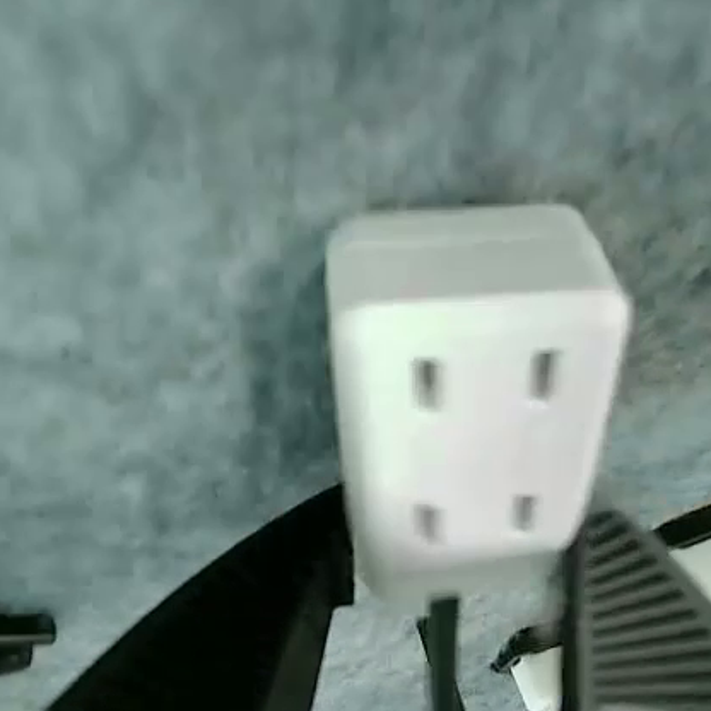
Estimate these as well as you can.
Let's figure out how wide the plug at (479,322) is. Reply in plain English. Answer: Measured across, the plug at (479,322) comes to 3 centimeters.
